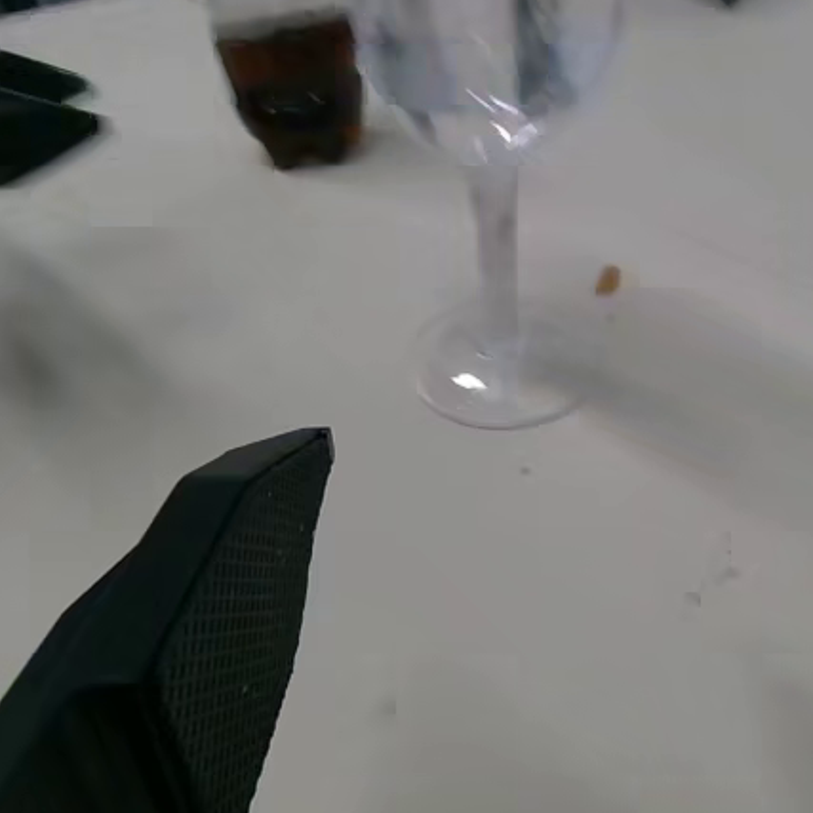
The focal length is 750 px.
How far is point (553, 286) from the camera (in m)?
0.313
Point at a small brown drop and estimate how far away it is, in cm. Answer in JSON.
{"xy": [608, 282], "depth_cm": 31.4}
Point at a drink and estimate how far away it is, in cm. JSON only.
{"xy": [292, 65], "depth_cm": 36.0}
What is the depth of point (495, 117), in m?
0.196
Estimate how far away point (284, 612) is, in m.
0.083
